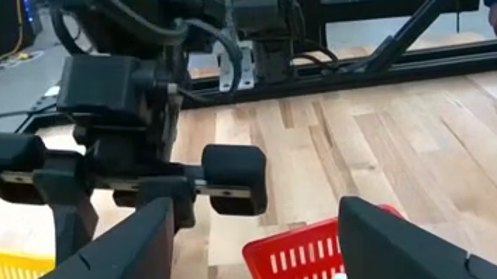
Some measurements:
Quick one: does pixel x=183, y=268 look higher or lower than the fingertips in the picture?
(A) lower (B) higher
A
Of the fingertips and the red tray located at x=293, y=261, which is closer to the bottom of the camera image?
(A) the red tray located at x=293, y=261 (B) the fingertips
A
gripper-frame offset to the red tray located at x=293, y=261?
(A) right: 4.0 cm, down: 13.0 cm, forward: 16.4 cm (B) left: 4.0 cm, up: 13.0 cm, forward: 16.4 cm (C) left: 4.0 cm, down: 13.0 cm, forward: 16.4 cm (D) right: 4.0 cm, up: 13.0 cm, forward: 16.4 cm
A
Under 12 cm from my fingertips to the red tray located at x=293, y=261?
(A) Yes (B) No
B
